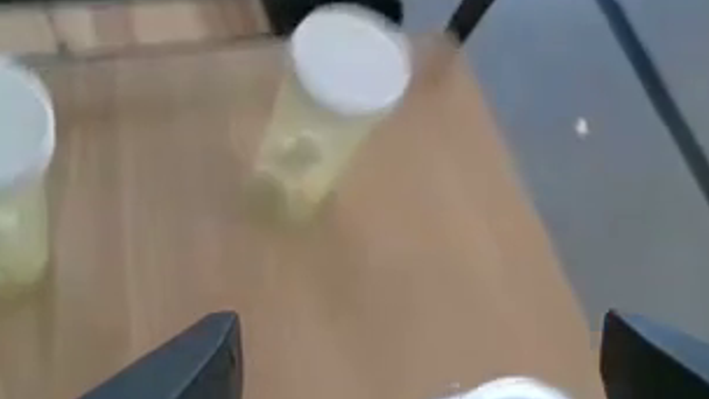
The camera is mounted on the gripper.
[request] Does the white cap at (351, 47) surpass 1 cm in width? (Y/N)
[reply] Y
[request] Estimate the distance from the camera to the white cap at (351, 47). Roughly is fine.
[reply] 16 cm
